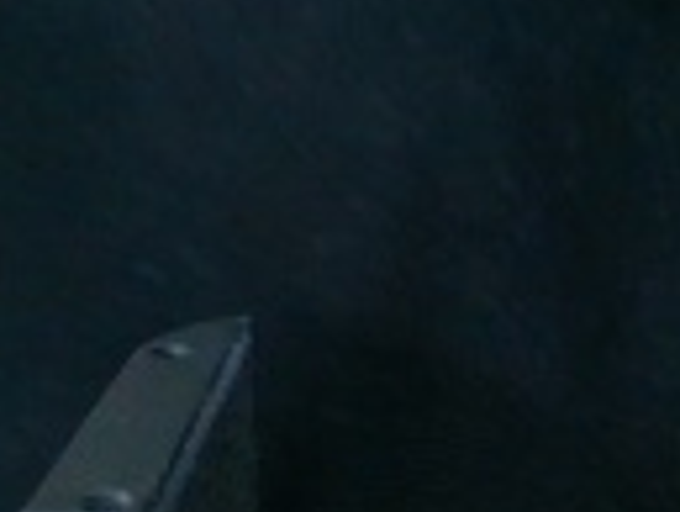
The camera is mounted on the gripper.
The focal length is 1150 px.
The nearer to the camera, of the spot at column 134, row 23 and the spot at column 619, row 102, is the spot at column 619, row 102.
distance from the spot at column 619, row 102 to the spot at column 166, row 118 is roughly 2.0 in
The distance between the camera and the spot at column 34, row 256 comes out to 5.3 in.
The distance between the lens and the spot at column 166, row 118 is 5.1 in.
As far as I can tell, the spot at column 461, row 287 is 4.5 in from the camera.
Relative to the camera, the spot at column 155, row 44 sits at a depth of 5.3 in.
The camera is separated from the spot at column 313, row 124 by 4.8 in.
